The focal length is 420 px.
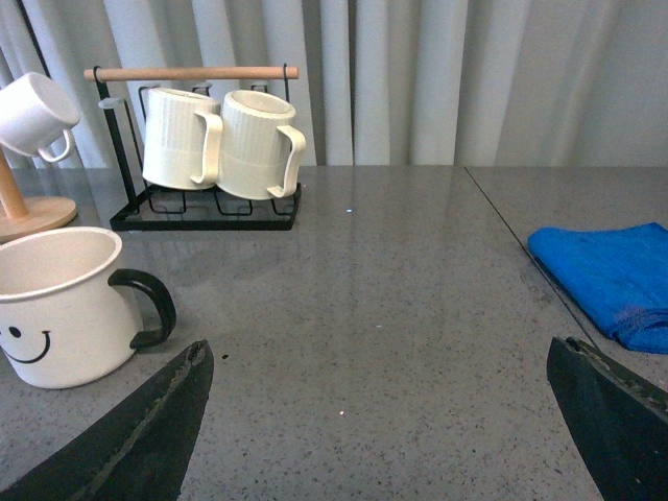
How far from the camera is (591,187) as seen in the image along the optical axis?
619 millimetres

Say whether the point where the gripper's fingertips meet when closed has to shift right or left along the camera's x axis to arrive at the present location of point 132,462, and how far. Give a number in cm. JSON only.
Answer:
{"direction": "left", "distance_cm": 4.3}

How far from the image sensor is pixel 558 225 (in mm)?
508

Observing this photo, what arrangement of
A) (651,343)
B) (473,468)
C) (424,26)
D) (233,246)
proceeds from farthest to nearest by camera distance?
(424,26), (233,246), (651,343), (473,468)

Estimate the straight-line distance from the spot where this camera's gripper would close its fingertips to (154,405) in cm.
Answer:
4.8

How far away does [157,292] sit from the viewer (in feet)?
0.939

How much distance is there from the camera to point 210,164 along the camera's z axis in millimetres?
442

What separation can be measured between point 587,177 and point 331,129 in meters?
0.420

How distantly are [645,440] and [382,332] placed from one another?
271mm

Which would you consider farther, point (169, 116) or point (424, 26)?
point (424, 26)

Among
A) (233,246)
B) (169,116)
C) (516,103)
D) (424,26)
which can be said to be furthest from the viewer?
(516,103)

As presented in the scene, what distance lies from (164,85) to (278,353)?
1.272ft

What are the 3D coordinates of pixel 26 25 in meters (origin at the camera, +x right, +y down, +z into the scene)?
(-0.466, -0.349, 0.625)

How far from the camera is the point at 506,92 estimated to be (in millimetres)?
664

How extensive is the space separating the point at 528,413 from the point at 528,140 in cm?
59.3

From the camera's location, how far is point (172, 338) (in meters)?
0.339

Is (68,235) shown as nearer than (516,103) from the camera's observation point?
Yes

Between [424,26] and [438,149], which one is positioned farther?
[438,149]

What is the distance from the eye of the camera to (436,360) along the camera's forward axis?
0.314 meters

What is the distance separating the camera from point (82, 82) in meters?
0.676

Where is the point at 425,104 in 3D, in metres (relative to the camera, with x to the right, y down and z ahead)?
(0.150, -0.249, 0.684)

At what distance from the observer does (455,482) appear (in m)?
0.232

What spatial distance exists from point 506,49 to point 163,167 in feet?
1.732

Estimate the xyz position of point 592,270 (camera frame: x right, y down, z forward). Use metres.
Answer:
(0.235, 0.014, 0.376)

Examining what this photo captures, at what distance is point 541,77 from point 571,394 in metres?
0.727

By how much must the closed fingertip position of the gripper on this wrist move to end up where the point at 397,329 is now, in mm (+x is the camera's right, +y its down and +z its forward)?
(44, 39, 245)

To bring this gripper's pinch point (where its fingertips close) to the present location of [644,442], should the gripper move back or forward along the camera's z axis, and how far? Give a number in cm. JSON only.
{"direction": "back", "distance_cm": 2.5}
